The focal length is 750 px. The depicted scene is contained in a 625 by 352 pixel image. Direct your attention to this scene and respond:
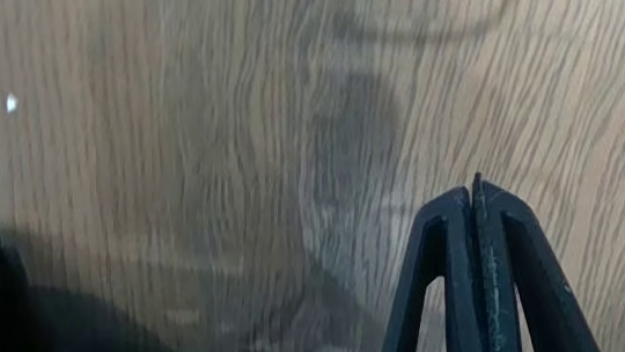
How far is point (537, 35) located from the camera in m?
0.423

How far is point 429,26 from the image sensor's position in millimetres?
432

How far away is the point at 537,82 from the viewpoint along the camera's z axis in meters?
0.435

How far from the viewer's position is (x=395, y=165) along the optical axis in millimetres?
475

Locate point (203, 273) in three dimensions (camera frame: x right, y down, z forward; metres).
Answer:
(-0.076, 0.069, 0.539)

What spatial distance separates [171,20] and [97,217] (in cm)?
15.5

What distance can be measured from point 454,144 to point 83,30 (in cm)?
23.2

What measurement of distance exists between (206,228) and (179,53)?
0.121 meters

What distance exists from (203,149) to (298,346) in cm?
16.7

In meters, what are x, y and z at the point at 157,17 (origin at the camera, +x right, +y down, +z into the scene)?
(-0.089, -0.092, 0.460)

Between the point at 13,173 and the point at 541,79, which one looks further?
the point at 13,173

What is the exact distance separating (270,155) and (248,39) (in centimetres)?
7.5

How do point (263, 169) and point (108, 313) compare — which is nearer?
point (263, 169)

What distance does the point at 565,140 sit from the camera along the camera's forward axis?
44.8 cm

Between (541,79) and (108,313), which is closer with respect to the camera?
(541,79)

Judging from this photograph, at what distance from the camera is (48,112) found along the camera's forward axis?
0.502 m

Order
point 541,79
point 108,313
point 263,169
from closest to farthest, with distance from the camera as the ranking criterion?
1. point 541,79
2. point 263,169
3. point 108,313

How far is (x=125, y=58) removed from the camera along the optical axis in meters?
0.475

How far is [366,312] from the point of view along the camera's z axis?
52.9cm

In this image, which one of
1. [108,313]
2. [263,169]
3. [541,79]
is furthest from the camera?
[108,313]

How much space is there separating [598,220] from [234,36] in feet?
0.843

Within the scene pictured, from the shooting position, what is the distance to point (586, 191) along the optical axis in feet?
1.510

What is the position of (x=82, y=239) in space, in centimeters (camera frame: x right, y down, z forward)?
(-15.9, 4.5, 54.3)
